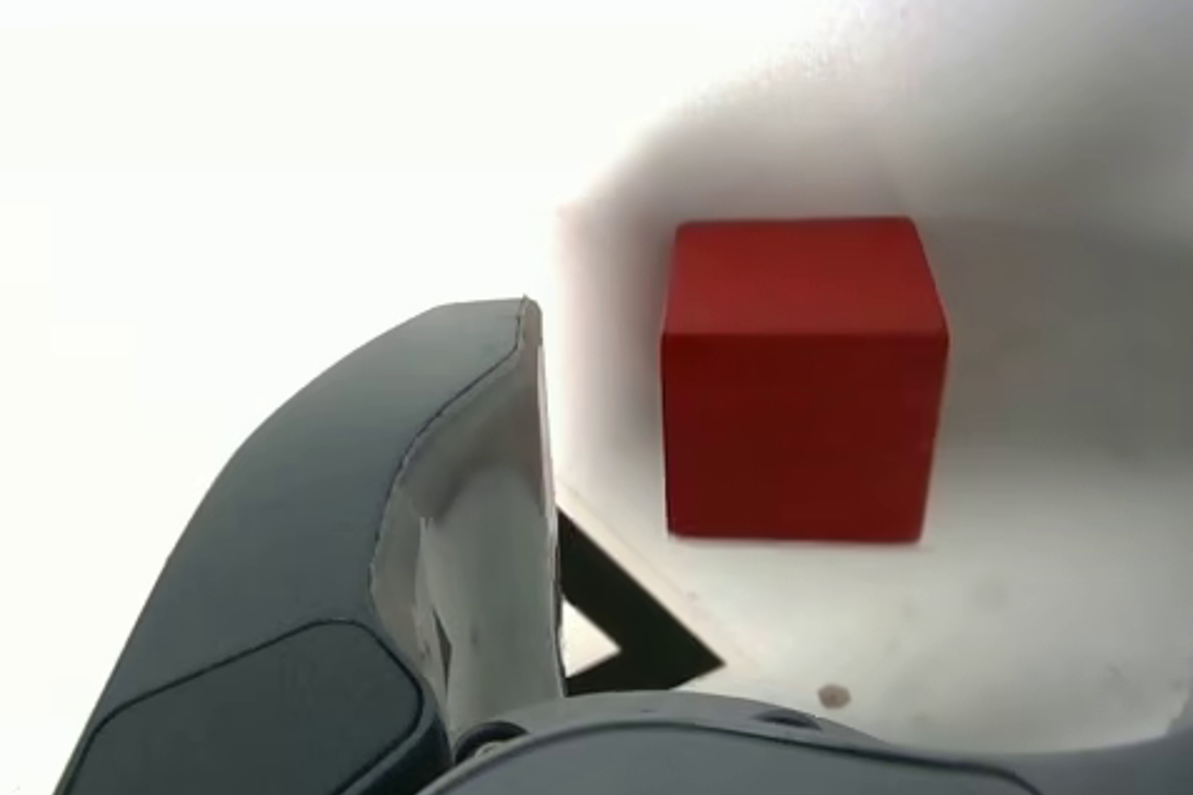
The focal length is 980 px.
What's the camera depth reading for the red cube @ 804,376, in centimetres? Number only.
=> 14.2
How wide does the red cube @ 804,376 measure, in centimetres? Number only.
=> 4.0
